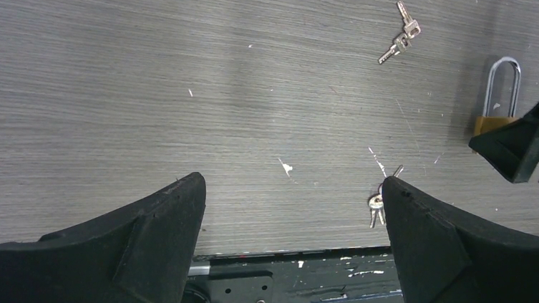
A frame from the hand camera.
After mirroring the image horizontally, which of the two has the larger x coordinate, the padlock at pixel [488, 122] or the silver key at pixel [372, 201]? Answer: the silver key
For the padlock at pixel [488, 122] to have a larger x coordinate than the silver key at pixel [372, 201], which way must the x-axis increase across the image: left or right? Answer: right
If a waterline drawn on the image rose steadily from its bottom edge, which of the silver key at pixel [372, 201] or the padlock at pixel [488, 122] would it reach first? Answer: the silver key
